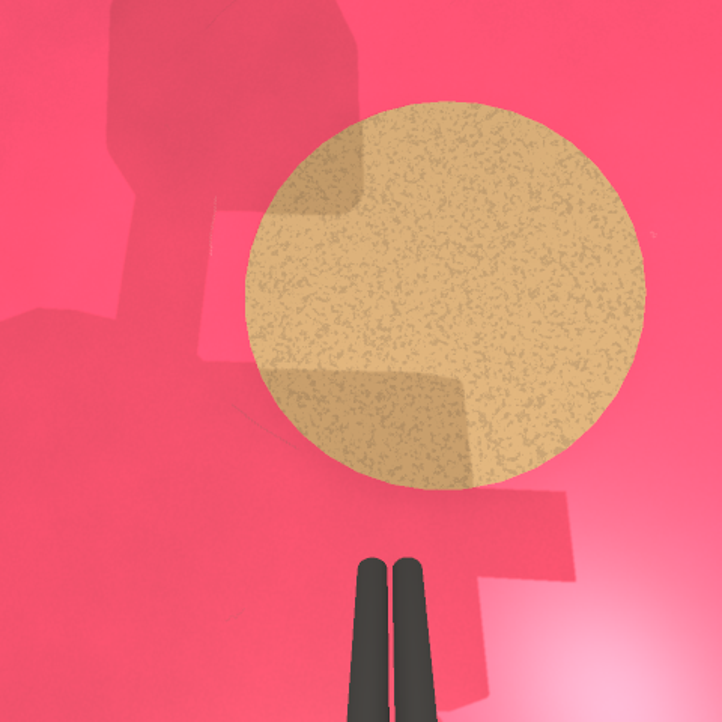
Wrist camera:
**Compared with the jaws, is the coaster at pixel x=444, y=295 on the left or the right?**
right

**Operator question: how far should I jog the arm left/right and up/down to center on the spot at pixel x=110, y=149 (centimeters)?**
7.0 to the left and 7.7 up

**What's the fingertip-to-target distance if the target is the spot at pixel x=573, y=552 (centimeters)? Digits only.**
4.4

